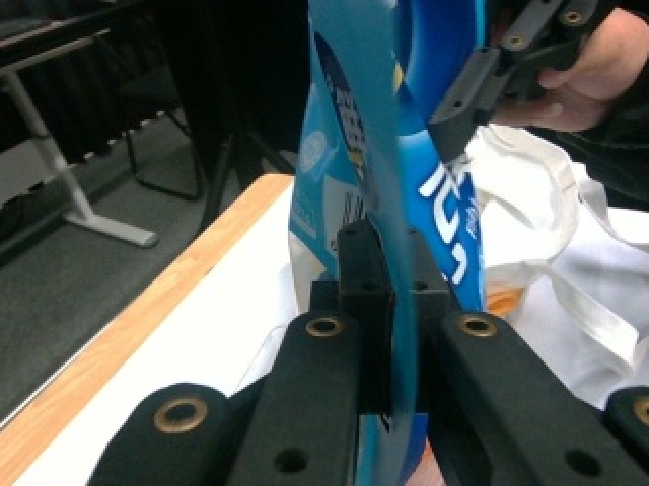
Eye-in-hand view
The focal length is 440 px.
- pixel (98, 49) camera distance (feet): 7
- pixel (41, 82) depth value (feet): 6
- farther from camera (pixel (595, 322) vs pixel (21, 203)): pixel (21, 203)
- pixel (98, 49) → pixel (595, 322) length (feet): 8
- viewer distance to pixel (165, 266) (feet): 5
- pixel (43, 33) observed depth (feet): 3
